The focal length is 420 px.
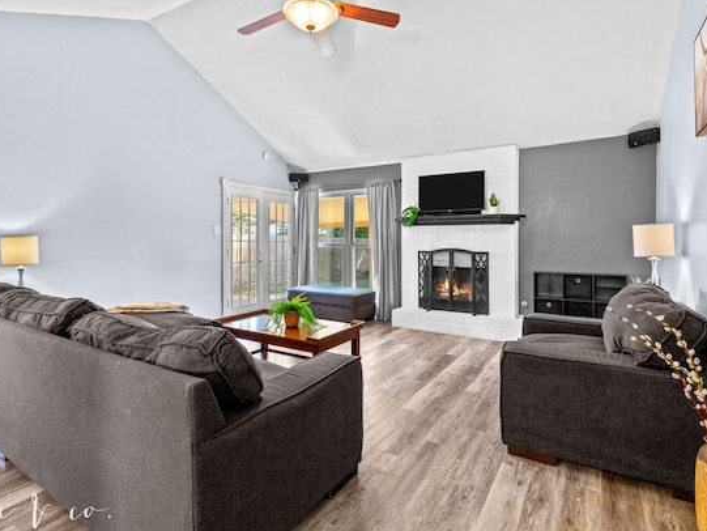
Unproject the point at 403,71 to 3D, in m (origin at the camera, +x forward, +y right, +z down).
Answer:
(4.60, 0.54, -2.12)

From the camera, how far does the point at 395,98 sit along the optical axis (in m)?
5.03

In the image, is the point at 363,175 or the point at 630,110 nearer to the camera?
the point at 630,110

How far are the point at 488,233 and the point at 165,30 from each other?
4.62 metres

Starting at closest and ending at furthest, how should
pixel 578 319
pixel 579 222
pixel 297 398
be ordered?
pixel 297 398, pixel 578 319, pixel 579 222

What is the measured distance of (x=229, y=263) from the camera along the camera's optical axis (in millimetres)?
5994

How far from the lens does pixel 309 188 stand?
7114 mm

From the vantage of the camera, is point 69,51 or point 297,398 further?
point 69,51

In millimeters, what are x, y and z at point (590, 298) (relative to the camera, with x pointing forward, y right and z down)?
(5080, 2820, 399)

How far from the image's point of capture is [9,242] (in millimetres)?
3434

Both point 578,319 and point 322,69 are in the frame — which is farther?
point 322,69

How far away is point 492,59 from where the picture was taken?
423 centimetres

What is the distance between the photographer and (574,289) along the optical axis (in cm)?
523

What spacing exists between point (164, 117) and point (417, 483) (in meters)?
4.90

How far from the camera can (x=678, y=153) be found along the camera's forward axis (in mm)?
3488

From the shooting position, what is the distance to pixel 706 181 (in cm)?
261

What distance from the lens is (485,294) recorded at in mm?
5465

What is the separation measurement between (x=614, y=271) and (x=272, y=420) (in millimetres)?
4870

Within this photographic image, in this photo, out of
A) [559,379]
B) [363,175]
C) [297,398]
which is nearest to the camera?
[297,398]

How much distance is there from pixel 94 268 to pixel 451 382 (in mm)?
3802

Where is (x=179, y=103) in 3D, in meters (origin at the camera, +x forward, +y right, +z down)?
(5.21, -2.20, -2.04)

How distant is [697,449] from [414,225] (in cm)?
434

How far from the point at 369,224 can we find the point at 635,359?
16.4ft
